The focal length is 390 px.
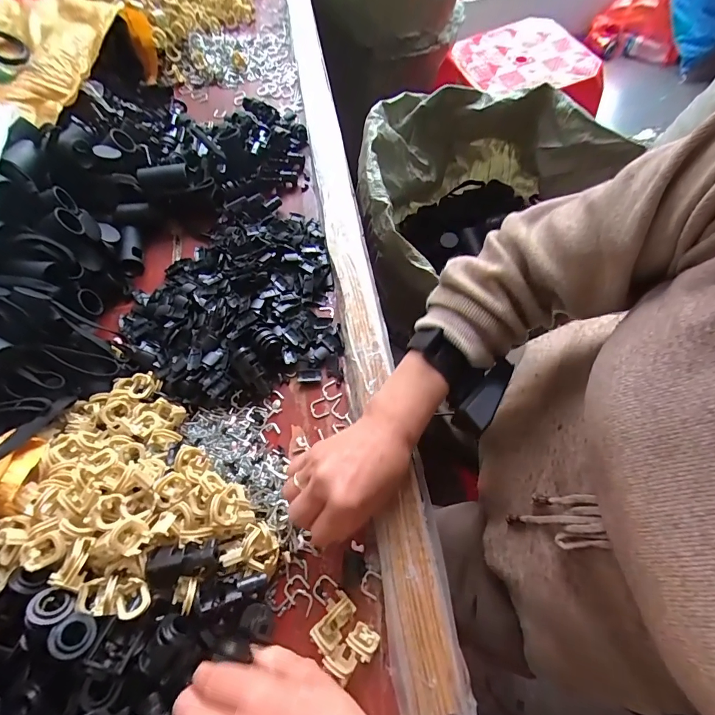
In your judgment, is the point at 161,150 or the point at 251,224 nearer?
the point at 251,224

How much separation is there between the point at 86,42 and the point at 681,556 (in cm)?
86.7

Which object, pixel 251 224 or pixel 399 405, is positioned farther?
pixel 251 224

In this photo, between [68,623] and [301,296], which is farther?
[301,296]

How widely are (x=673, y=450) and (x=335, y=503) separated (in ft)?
0.659

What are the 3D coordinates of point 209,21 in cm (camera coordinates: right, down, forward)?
(-27.9, -63.2, 74.0)

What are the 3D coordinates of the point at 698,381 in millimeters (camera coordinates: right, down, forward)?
(166, 12, 191)

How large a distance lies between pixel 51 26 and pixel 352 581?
0.834 meters

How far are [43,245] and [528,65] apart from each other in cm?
98.1

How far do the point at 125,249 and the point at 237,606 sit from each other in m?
0.426

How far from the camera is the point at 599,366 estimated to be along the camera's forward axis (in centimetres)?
25.1

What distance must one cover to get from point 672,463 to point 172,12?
3.073 feet

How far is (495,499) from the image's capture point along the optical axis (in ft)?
1.241

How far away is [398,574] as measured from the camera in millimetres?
314

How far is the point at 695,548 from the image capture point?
18.6 centimetres

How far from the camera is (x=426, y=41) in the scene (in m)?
0.946

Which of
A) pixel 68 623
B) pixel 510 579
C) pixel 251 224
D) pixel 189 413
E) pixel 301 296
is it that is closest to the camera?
pixel 68 623

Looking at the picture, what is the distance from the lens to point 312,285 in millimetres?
449

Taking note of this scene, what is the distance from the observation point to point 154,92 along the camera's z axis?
661 millimetres

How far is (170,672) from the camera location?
0.932 feet

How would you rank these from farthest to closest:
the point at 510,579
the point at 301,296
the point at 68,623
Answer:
the point at 301,296 > the point at 510,579 > the point at 68,623

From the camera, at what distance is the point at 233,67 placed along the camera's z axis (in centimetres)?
68.0

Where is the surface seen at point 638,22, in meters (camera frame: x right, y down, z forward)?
(0.931, -1.109, 1.305)
